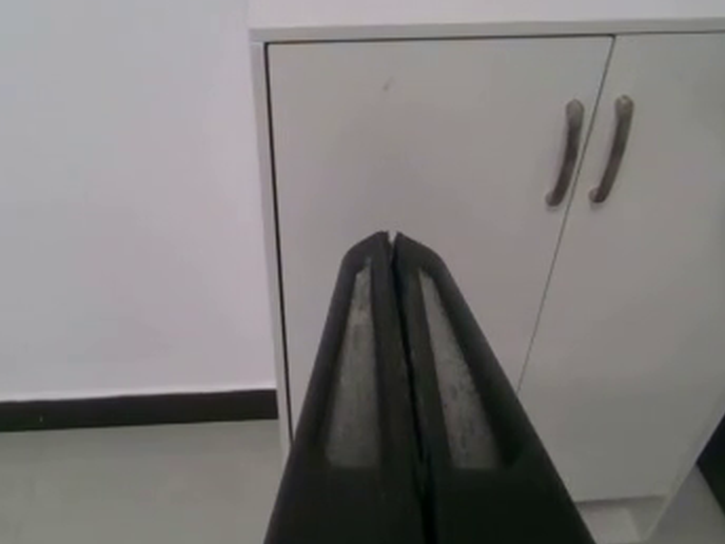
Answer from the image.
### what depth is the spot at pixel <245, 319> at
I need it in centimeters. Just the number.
103.1

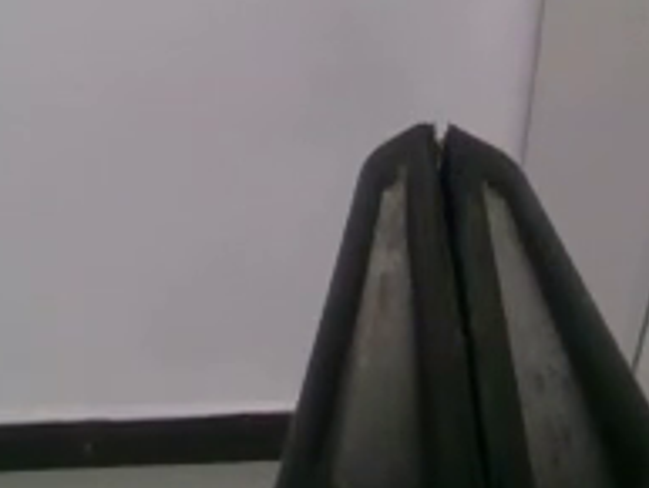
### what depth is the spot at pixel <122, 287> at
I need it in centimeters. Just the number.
97.6

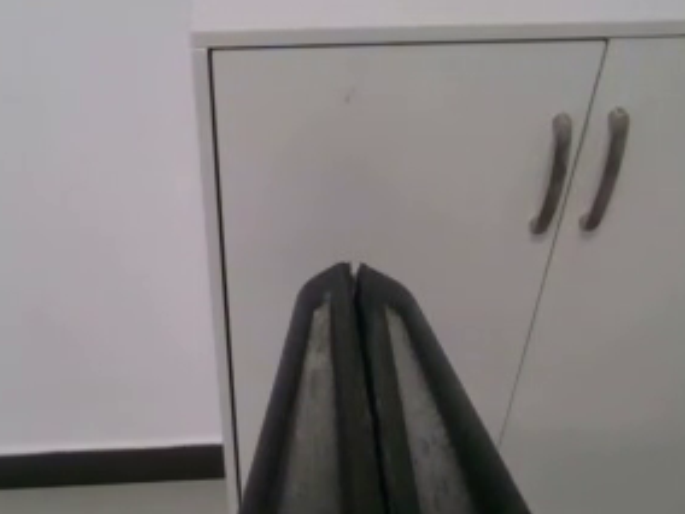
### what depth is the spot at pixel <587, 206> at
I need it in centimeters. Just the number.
59.5

